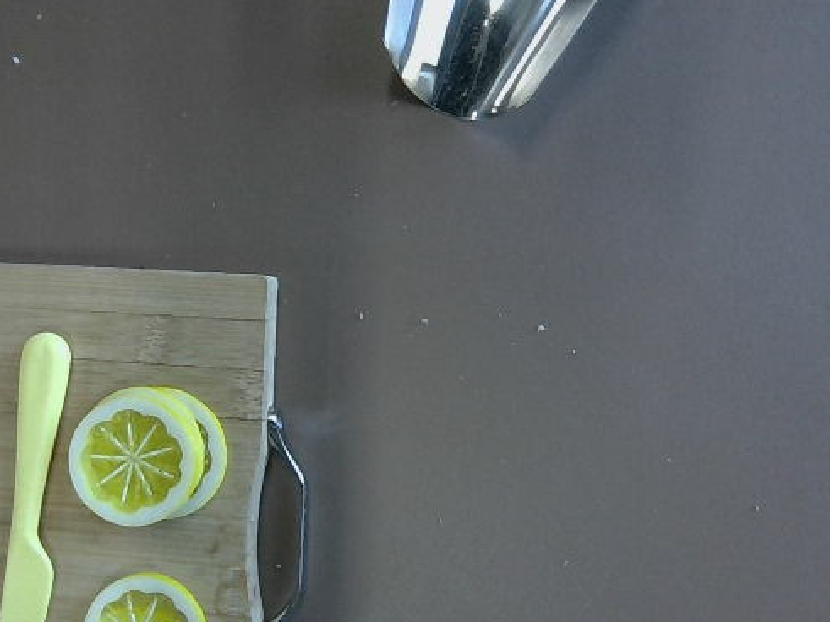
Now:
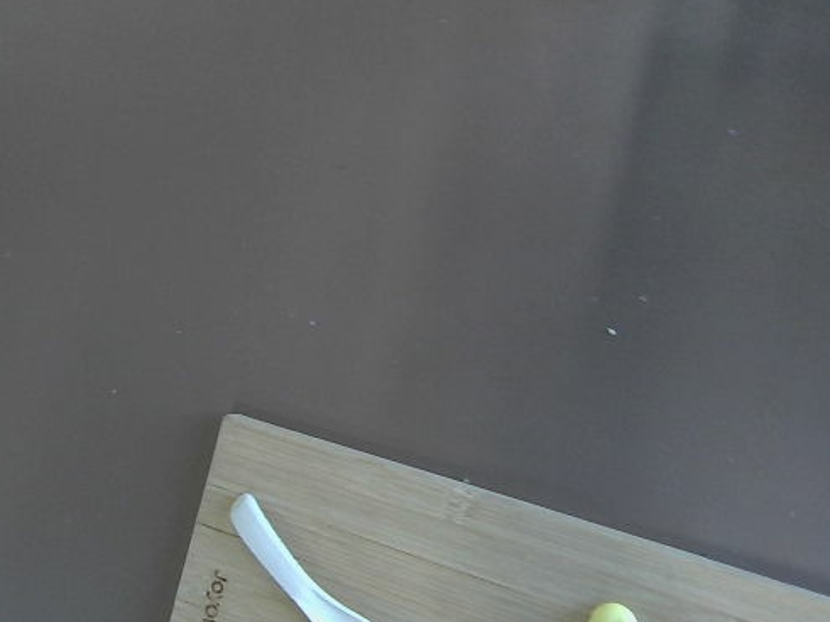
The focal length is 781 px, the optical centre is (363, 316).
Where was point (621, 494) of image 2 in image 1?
[53, 228]
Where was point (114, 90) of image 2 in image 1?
out of view
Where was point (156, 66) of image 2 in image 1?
out of view
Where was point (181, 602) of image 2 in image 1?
out of view
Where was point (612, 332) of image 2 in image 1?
[17, 60]
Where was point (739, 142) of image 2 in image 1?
out of view
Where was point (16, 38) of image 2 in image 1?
out of view
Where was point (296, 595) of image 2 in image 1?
out of view
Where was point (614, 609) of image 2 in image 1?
[41, 339]
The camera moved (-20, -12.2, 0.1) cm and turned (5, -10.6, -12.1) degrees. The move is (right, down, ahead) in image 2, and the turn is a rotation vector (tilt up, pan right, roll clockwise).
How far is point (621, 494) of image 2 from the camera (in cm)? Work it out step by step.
Match in image 1: (53, 228)
Lens distortion: small
With the camera's turn undone = (53, 228) rotated by (-5, 10.6, 12.1) degrees = (228, 254)
Parallax in x = 228 − 621 = -393 px
Pixels from centre = 228 − 363 = -135 px
Depth = (focal length × move right − pixels from centre × move ahead) / parallax = (781 × (-20) − (-135) × 0.1) / (-393) = (-15620 − (-13.5)) / (-393) = -15606.5 / (-393) = 39.7 cm
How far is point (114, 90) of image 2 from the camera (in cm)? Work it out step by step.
Match in image 1: out of view, so can't triangulate
Estimated depth ≈ 51.3 cm
